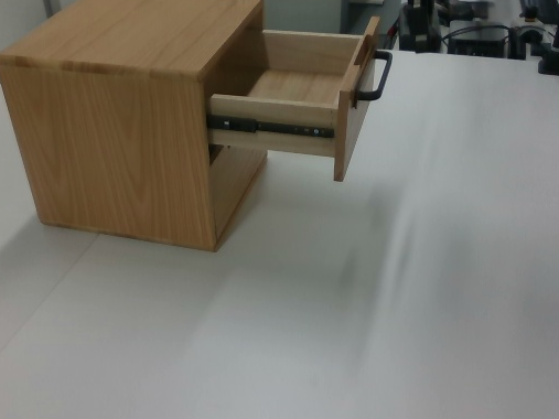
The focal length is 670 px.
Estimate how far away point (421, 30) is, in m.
1.016
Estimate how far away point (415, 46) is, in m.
1.045
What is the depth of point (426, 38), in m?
1.031
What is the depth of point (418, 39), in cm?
102.9
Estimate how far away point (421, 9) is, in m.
0.959
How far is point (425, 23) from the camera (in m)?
0.988
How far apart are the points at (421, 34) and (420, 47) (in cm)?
2.1
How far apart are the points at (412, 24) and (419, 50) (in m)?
0.054
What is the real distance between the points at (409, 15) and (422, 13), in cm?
1.9
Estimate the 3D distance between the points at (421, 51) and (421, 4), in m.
0.103
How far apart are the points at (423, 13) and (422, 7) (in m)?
0.012
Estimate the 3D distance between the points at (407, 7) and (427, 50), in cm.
10.3
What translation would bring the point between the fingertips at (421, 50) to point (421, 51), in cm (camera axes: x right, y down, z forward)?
-0.3, 0.4, -0.9
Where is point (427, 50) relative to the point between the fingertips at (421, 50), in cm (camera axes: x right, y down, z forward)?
0.5, 0.3, -1.3
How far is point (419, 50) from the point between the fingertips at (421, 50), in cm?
1.7
